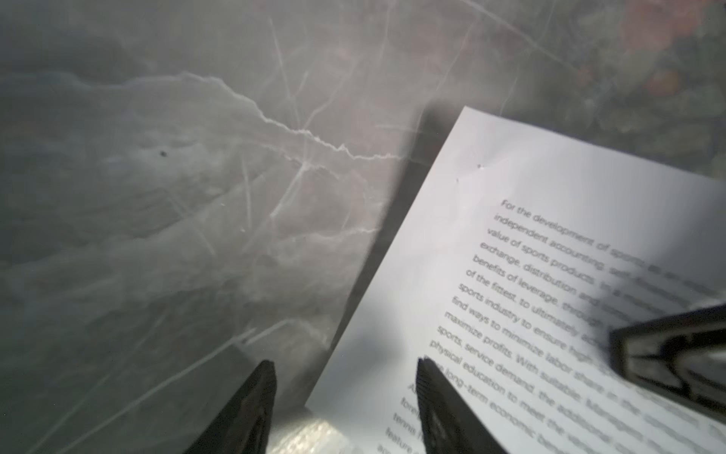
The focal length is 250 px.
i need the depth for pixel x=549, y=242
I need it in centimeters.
10.3
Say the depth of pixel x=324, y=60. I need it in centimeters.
13.1
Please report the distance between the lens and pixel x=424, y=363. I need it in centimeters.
9.1
